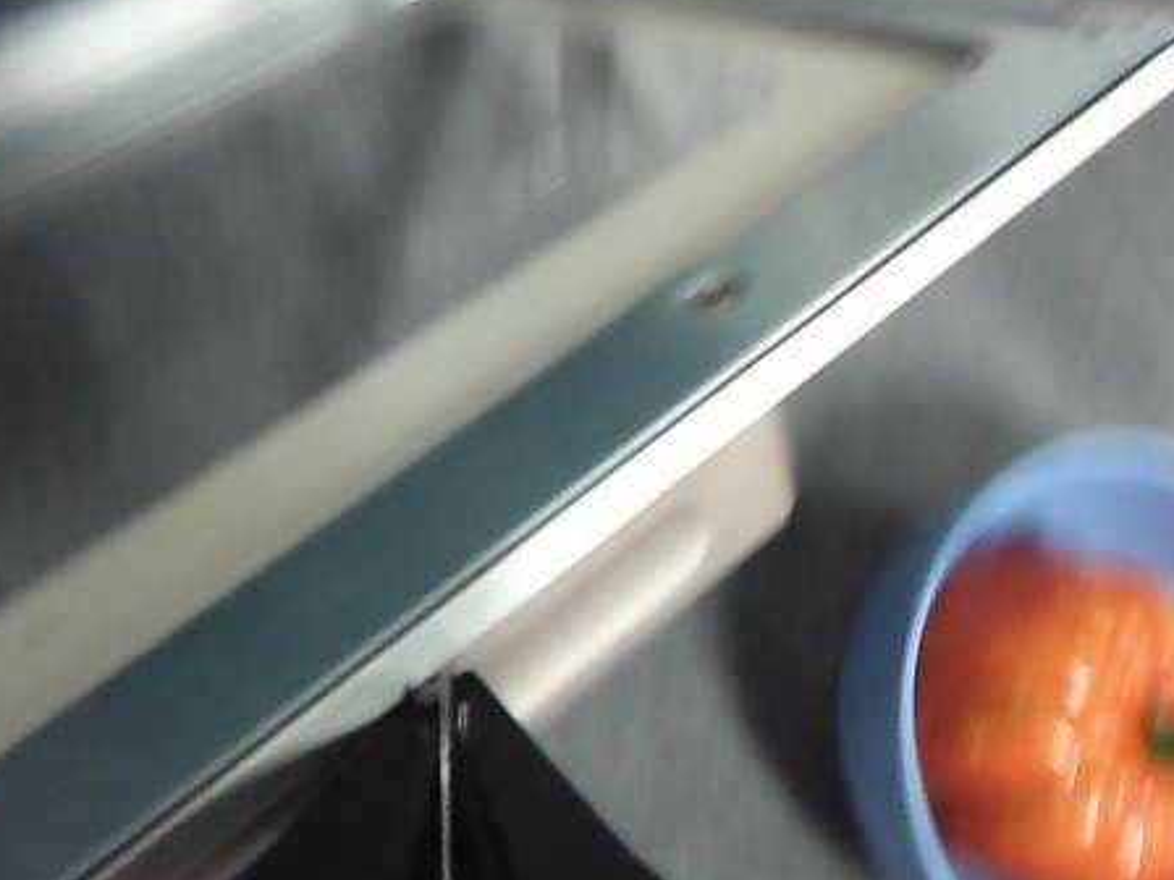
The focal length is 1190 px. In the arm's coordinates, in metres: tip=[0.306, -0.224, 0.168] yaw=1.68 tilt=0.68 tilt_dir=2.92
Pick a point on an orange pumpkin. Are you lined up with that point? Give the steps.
Orange pumpkin: pixel (1091, 739)
Going straight down, the gripper lands at: (282, 743)
Error right in the image ≈ 0.174 m
Error up in the image ≈ 0.000 m
Image right, in the arm's axes = (cos(yaw), sin(yaw)) = (cos(1.68), sin(1.68)) = (-0.109, 0.994)
Image up, in the arm's axes = (-sin(yaw), cos(yaw)) = (-0.994, -0.109)
Move = error right × image right + error up × image up = 0.174 × (-0.109, 0.994) + 0.000 × (-0.994, -0.109) = (-0.019, 0.173) m
Goal = tip + move = (0.306, -0.224) + (-0.019, 0.173) = (0.287, -0.051) m
Length of the move = √((-0.019)² + 0.173²) = 0.174 m
Lined up (within 0.02 m)? 0.174 ≥ 0.02, so no
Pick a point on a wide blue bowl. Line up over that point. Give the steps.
Wide blue bowl: pixel (1149, 501)
Going straight down, the gripper lands at: (282, 743)
Error right in the image ≈ 0.205 m
Error up in the image ≈ 0.056 m
Image right, in the arm's axes = (cos(yaw), sin(yaw)) = (cos(1.68), sin(1.68)) = (-0.109, 0.994)
Image up, in the arm's axes = (-sin(yaw), cos(yaw)) = (-0.994, -0.109)
Move = error right × image right + error up × image up = 0.205 × (-0.109, 0.994) + 0.056 × (-0.994, -0.109) = (-0.078, 0.198) m
Goal = tip + move = (0.306, -0.224) + (-0.078, 0.198) = (0.228, -0.026) m
Length of the move = √((-0.078)² + 0.198²) = 0.213 m
Already lined up (within 0.02 m)? 0.213 ≥ 0.02, so no
